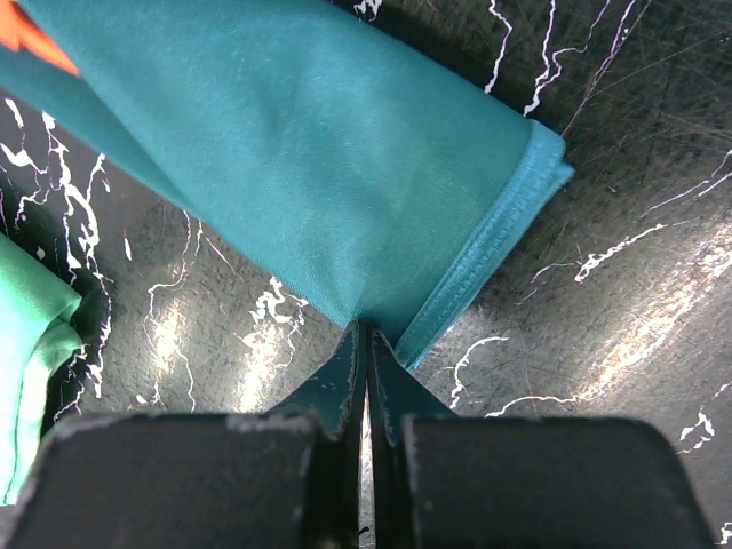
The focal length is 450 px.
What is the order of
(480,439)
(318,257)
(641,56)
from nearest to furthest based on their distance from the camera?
(480,439) < (641,56) < (318,257)

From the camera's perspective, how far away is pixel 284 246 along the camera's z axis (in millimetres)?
141

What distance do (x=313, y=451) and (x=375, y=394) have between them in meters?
0.06

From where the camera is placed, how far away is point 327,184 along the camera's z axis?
0.13m

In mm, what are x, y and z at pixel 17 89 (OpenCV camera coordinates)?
(-127, -68, 160)

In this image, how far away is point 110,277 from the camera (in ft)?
0.68

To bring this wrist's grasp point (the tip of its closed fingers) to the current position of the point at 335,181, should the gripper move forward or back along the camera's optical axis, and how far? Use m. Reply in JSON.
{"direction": "back", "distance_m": 0.022}

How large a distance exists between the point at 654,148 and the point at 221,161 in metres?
0.12

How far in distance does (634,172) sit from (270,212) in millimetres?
103

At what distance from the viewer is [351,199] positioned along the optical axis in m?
0.13

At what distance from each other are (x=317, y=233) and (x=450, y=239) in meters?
0.04

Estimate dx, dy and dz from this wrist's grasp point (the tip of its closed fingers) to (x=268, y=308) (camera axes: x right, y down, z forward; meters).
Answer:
(-0.040, -0.008, 0.034)

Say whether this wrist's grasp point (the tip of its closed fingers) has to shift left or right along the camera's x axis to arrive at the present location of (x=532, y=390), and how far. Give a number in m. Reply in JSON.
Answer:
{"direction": "right", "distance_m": 0.059}

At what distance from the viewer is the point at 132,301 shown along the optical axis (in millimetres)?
210

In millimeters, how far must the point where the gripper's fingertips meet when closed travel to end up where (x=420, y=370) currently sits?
34

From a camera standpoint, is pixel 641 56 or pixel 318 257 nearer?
pixel 641 56

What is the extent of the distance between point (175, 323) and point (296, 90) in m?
0.13

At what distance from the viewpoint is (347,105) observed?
11.9 centimetres

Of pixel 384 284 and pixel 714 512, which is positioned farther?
pixel 714 512

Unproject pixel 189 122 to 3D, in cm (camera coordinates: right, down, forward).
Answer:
(-5.4, -4.7, 13.3)

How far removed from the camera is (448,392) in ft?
0.56

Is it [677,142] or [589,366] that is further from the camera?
[589,366]

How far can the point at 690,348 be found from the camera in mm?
134

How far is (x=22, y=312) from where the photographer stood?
0.20 m

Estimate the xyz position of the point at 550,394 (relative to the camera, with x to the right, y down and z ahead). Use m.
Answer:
(0.063, 0.040, 0.157)

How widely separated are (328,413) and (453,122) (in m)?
0.08

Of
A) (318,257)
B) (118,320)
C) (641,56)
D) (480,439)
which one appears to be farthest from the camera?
(118,320)
